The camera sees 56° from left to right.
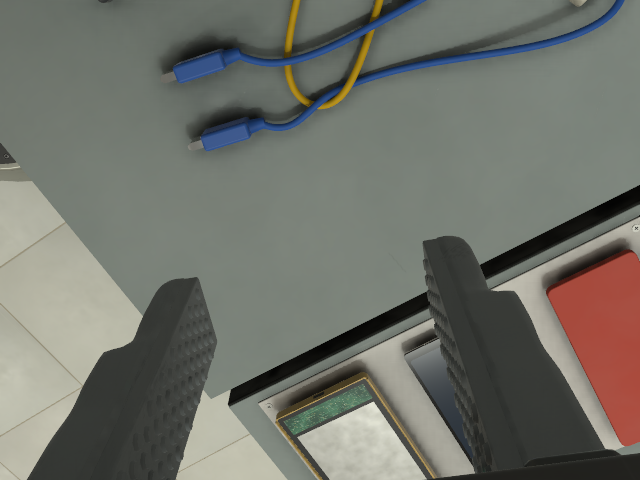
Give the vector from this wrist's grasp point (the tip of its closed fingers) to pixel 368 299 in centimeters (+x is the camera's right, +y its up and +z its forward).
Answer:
(3.3, -2.6, 25.3)

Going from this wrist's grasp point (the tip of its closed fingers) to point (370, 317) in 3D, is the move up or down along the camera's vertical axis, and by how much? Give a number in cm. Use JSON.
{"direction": "down", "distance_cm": 3.9}

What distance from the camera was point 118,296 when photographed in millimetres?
1314

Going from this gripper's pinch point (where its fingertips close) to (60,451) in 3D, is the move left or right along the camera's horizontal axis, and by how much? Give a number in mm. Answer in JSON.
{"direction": "left", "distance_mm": 41}

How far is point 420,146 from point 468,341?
0.270 meters

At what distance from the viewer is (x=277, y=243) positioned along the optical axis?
0.388 m

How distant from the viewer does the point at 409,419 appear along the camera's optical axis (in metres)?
0.443

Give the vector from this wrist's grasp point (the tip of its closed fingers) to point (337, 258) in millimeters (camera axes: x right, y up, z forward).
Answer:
(12, 1, 241)

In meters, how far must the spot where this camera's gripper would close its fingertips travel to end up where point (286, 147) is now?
0.222

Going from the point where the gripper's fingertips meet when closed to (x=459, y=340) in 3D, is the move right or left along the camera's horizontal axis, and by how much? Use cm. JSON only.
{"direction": "right", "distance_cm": 2.5}

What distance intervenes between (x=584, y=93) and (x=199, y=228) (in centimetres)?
24.4

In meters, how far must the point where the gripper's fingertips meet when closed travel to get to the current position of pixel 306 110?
0.212

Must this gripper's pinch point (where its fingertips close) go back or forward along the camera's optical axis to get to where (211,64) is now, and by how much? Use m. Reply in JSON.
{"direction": "forward", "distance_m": 0.175}

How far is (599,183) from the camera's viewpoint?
0.373m

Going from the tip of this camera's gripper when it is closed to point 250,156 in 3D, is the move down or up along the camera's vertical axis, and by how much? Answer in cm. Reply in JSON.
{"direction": "up", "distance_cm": 6.3}

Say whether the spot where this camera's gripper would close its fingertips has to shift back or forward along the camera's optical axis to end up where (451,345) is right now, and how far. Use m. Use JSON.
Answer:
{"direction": "back", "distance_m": 0.045}

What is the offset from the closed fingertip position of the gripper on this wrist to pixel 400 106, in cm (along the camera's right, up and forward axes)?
(4.8, 9.1, 20.1)

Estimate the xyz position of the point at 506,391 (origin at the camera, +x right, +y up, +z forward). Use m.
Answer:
(0.028, -0.023, 0.090)

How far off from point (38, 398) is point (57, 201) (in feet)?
4.019

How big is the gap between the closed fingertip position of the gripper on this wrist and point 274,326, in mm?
267
